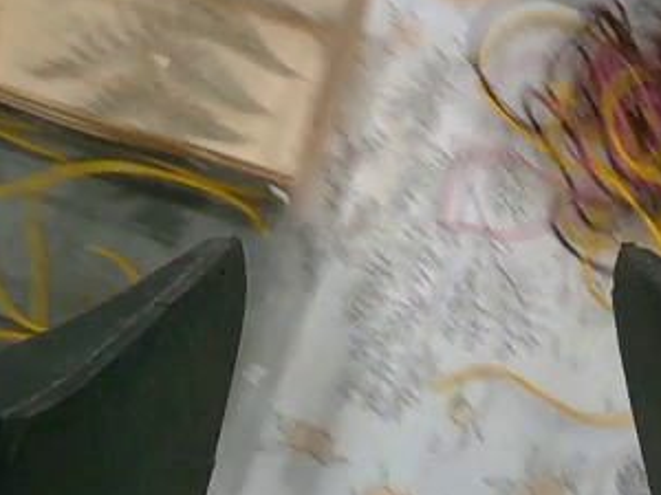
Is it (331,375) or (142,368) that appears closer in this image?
(142,368)

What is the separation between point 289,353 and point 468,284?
0.229ft

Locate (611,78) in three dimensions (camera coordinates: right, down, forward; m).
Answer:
(0.107, -0.064, 0.317)

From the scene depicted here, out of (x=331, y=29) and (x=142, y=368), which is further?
(x=331, y=29)

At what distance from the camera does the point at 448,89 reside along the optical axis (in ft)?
1.080

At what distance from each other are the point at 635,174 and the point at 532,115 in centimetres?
4.6

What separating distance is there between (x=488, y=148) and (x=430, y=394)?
0.310 feet

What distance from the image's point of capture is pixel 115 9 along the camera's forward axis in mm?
338

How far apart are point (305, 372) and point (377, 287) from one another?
4.0 centimetres

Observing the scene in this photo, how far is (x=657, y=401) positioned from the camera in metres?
0.117

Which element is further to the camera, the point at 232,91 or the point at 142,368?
the point at 232,91

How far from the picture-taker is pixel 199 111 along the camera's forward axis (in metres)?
0.332

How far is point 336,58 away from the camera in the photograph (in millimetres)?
332

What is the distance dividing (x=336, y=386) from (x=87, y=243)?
105 mm

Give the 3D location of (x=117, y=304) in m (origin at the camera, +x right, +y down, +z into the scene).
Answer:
(-0.026, 0.007, 0.114)

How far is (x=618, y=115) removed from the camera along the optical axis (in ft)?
1.025

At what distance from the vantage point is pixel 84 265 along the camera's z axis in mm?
329

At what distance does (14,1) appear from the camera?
340 mm

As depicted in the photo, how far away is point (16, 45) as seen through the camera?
0.338m

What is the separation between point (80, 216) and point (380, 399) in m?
0.129

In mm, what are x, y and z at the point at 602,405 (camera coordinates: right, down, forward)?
(100, 58, 316)
